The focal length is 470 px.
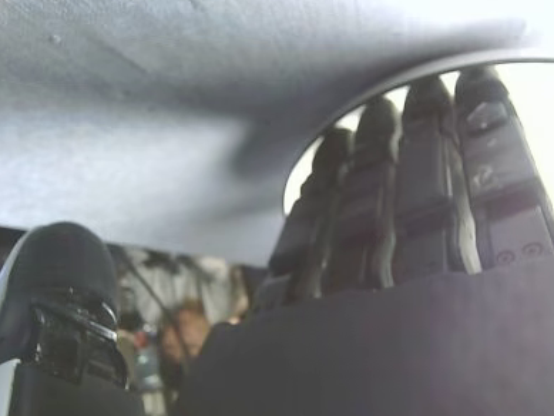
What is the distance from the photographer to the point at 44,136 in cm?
18.2

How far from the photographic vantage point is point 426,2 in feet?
0.445

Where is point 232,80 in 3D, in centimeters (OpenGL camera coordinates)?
(-1.5, 4.4, -16.3)

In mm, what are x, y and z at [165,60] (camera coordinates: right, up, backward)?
(-33, 44, -144)

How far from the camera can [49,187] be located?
0.241 metres

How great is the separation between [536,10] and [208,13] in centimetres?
10.7

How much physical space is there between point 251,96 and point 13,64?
0.077 metres

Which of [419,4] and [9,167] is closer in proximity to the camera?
[419,4]

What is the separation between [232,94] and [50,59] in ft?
0.202

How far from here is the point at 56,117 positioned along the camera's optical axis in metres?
0.169

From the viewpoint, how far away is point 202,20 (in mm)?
128

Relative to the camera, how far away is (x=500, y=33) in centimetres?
16.2

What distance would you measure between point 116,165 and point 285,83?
0.100 meters

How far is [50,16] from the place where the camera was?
4.55 inches

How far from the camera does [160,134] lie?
0.199 metres

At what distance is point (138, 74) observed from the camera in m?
0.149

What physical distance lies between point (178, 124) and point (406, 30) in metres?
0.095

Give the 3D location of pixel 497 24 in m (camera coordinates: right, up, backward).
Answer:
(0.074, 0.062, -0.155)

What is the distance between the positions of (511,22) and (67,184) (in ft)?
0.685
